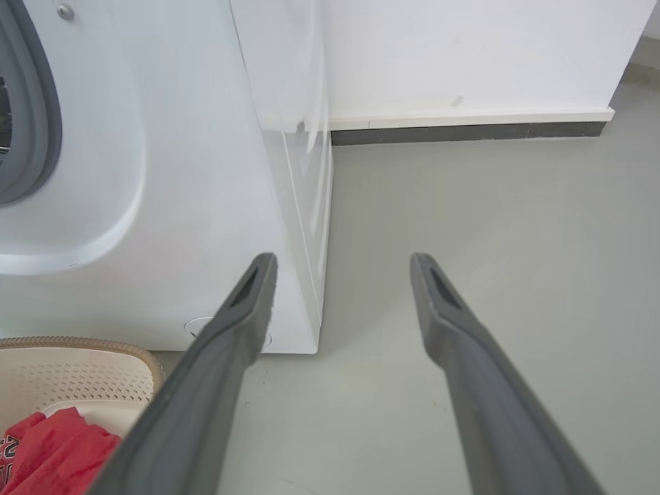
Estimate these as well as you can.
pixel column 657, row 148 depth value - 0.771 meters
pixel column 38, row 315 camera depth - 0.448 meters
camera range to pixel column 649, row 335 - 0.489 meters
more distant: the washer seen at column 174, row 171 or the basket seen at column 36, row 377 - the basket
